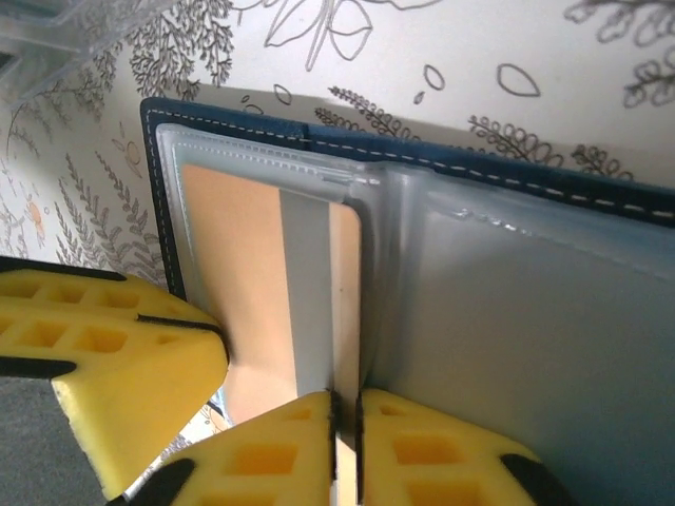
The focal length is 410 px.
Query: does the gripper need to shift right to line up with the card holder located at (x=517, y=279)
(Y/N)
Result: Y.
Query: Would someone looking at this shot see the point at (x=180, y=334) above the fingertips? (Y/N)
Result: Y.
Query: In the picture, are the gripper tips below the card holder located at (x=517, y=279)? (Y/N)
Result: Y.
